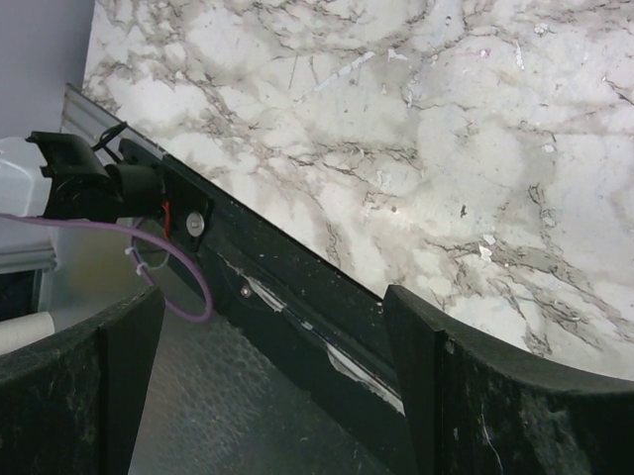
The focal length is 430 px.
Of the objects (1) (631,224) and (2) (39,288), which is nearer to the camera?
(1) (631,224)

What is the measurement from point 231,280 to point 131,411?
34.3cm

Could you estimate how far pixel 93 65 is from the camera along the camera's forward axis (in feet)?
1.962

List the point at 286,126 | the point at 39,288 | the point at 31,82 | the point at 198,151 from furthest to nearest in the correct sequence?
the point at 39,288, the point at 31,82, the point at 198,151, the point at 286,126

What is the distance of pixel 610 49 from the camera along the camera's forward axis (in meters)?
0.254

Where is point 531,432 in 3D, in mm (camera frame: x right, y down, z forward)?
(31, 28, 64)

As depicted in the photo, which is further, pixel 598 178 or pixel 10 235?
pixel 10 235

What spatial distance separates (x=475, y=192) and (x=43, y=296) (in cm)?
80.8

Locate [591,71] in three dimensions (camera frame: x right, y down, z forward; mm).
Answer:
(160, -97, 260)

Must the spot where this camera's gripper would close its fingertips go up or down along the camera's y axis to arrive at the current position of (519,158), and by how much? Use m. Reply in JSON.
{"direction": "up", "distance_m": 0.070}

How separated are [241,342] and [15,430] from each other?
40.4 centimetres

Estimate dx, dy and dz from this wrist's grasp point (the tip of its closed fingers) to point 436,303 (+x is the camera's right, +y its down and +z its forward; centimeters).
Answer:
(10.5, 3.0, 18.0)

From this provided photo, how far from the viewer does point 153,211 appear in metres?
0.492

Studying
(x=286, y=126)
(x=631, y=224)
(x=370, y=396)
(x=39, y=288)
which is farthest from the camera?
(x=39, y=288)

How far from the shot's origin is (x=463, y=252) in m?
0.313

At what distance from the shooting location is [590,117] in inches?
10.32

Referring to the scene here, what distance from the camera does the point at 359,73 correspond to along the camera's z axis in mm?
349

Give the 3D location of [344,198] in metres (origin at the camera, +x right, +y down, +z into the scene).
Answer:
(0.022, -0.033, 0.368)

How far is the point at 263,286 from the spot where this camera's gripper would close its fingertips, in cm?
28.9

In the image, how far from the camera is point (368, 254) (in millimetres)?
359

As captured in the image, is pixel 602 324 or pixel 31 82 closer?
pixel 602 324

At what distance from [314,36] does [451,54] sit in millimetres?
125

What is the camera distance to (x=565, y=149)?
0.889ft

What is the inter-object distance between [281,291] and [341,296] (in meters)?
0.069

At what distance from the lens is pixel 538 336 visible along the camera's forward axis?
0.288 meters

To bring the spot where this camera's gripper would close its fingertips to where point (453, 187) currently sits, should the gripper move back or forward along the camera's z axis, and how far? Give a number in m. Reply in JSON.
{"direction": "forward", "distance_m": 0.165}
